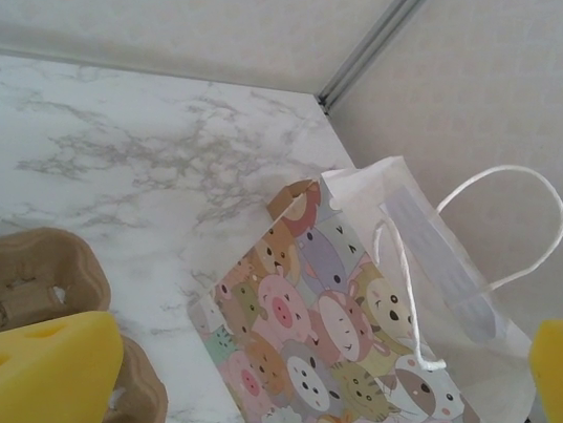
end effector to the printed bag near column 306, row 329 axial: 17 cm.
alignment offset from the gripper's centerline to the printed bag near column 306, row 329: Left 2 cm, then down 17 cm.
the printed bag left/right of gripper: Left.
